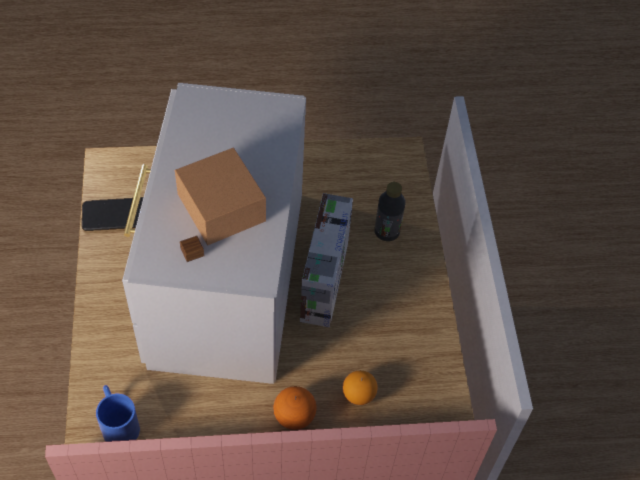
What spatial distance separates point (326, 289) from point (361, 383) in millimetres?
182

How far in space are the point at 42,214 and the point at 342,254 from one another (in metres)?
1.392

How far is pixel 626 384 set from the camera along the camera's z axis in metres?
2.709

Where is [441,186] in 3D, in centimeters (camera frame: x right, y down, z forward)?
(28.3, -12.5, 228.8)

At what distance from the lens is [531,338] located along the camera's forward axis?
278.0cm

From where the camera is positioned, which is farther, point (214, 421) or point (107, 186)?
point (107, 186)

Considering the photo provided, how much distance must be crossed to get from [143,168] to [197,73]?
1.560 meters

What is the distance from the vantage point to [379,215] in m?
1.976

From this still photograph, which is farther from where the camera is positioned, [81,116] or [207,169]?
[81,116]

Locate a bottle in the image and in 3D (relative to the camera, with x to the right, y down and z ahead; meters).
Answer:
(390, 213), at (0.140, -0.053, 1.948)

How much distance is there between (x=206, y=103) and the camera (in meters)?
1.816

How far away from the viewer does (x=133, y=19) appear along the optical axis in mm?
3447

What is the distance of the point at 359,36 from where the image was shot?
3445 mm

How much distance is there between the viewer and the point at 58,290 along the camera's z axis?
280.5 cm

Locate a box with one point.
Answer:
[220, 196]

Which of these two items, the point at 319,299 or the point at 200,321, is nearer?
the point at 200,321

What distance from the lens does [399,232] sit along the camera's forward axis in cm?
202.6

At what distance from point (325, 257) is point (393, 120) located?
149.6cm

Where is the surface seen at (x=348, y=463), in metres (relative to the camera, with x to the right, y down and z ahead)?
(0.051, 0.401, 1.759)
